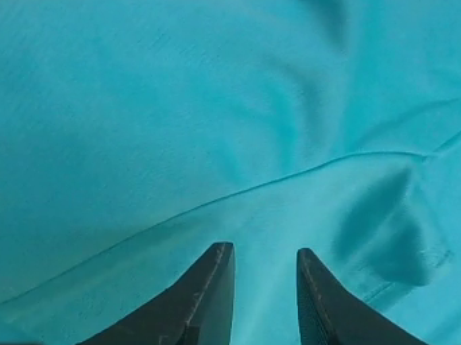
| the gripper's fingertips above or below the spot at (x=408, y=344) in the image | above |
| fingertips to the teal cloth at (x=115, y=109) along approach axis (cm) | 2.0 |
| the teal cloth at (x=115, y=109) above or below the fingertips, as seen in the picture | above |
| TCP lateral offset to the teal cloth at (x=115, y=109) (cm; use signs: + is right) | -3.7 |
